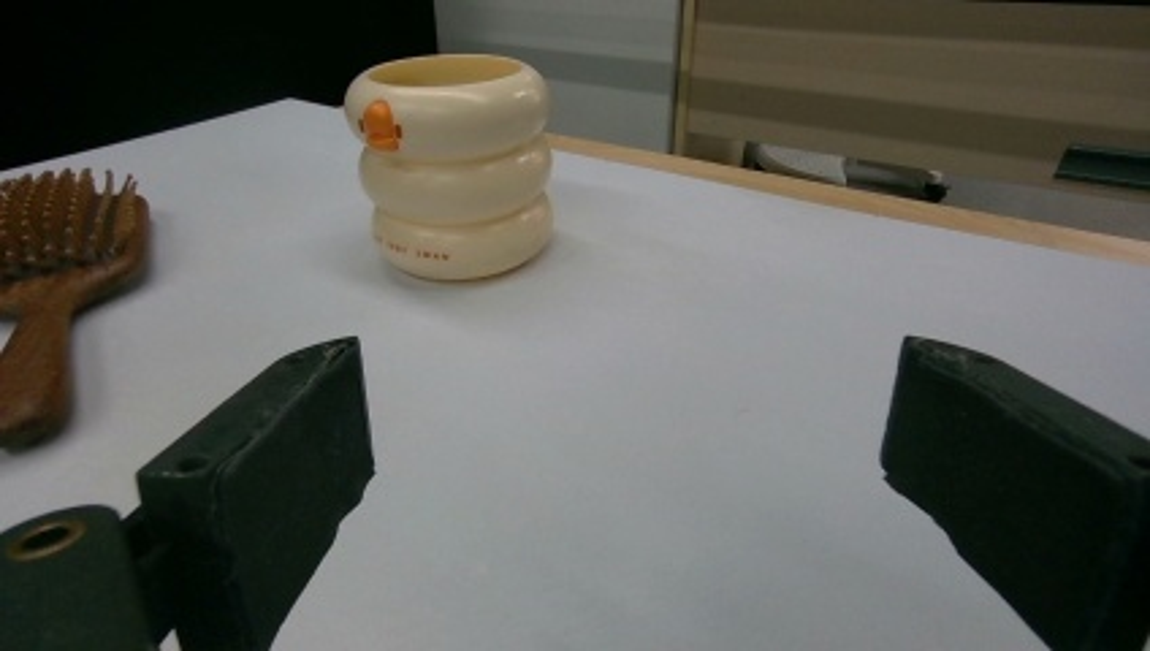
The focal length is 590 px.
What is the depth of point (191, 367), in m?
0.259
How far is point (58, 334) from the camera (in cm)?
26.4
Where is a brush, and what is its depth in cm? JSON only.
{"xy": [74, 226], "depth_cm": 31.2}
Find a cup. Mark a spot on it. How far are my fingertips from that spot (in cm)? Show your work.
Where the fingertips would meet: pixel (619, 359), depth ≈ 11.2 cm
Cup: pixel (446, 112), depth ≈ 26.2 cm
Ahead = object depth − fingertip depth = 26.2 − 11.2 = 15.0 cm
Right of the fingertips ≈ -6.5 cm
Down from the fingertips ≈ -10.1 cm
Distance = √(ahead² + right² + down²) = √(15.0² + (-6.5)² + (-10.1)²) = 19.2 cm
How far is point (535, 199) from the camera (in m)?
0.321
